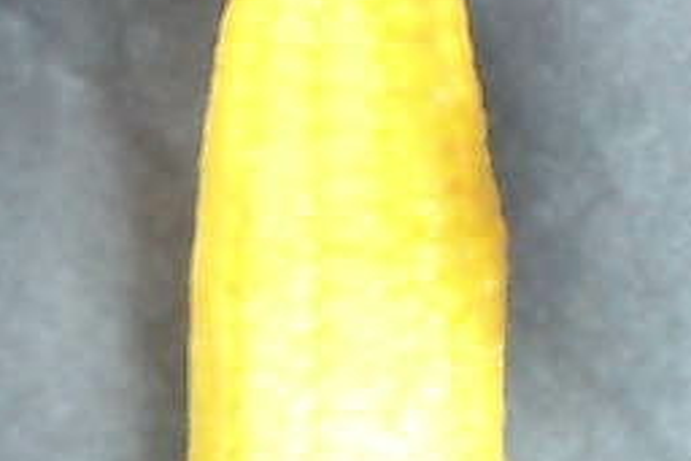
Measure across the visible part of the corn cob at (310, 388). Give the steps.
Actual span ≈ 4.0 cm
Opposite edges: (190, 388), (503, 388)
Apparent span = 503 − 190 = 313 px
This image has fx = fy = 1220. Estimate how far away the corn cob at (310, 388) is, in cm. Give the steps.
Distance = focal length × actual span ÷ apparent span = 1220 × 4.0 ÷ 313 = 15.6 cm
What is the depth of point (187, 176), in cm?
18.1
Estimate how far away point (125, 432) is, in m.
0.18
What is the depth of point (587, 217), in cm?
18.5
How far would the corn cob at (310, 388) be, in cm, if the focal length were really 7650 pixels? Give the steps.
Distance = focal length × actual span ÷ apparent span = 7650 × 4.0 ÷ 313 = 97.8 cm
